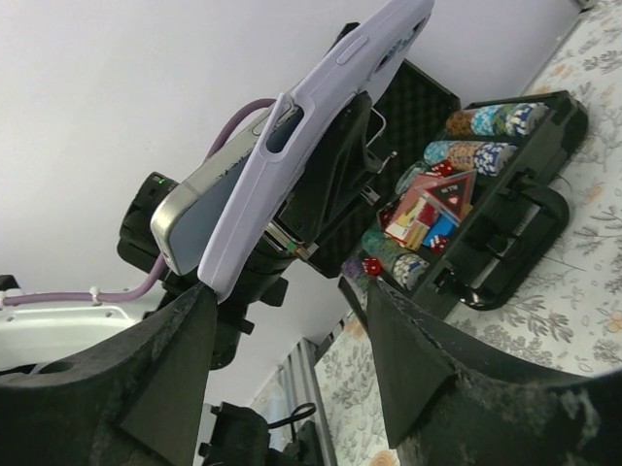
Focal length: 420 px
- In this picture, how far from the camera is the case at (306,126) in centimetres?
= 13.9
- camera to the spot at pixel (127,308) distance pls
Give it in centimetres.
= 34.0
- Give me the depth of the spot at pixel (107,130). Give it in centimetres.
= 64.5
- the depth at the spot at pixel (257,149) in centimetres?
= 13.0
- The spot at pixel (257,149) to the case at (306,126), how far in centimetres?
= 2.0
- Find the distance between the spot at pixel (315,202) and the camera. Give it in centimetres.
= 20.3
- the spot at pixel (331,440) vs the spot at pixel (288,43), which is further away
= spot at pixel (288,43)
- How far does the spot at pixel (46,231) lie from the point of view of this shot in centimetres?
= 67.4
